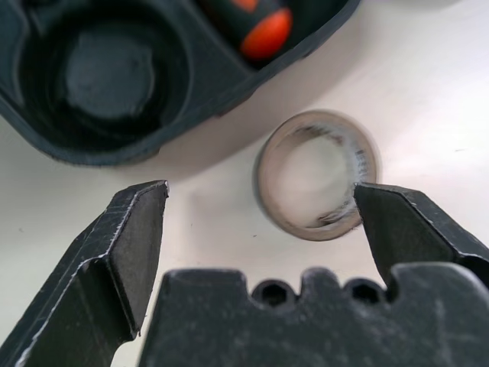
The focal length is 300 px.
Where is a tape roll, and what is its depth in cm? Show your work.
Position in the image: (304, 126)
Edge pixels: (292, 234), (338, 113)
Size in pixels = √((338 - 292)² + (234 - 113)²) = 129 px
Actual size ≈ 5.4 cm
Distance = focal length · actual size / size in pixels = 300 · 5.4 / 129 = 12.6 cm
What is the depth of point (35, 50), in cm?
10.7
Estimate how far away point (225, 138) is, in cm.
12.7
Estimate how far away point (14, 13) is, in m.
0.105
